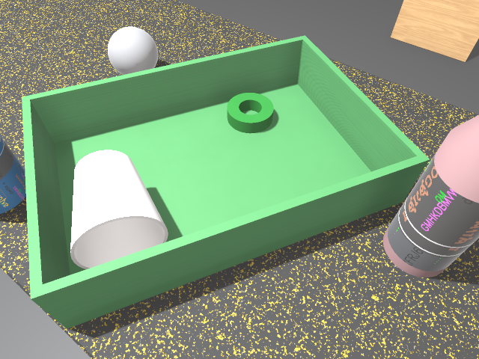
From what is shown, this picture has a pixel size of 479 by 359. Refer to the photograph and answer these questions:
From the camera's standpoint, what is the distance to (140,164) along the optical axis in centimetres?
44.9

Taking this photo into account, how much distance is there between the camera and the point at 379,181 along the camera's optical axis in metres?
0.35

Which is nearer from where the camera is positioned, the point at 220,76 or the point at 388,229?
the point at 388,229

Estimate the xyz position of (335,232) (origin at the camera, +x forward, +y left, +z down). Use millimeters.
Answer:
(392, -106, 59)

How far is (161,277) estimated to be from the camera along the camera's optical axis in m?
0.32

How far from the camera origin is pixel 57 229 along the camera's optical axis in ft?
1.18

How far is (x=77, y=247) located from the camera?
1.073 feet

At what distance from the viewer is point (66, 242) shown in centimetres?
37.7

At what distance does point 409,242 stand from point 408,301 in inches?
2.33

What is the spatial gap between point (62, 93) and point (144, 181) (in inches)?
5.61

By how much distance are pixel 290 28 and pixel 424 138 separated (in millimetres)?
1645

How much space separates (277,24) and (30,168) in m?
1.87

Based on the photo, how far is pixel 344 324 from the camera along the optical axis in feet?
1.08

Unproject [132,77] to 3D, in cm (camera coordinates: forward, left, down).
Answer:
(44.4, 13.5, -12.8)

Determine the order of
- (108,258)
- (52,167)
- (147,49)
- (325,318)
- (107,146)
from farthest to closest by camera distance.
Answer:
1. (147,49)
2. (107,146)
3. (52,167)
4. (108,258)
5. (325,318)

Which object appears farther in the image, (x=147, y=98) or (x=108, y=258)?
(x=147, y=98)

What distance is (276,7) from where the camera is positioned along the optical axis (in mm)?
2089

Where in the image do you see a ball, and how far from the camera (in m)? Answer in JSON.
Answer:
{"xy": [132, 50], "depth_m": 0.511}
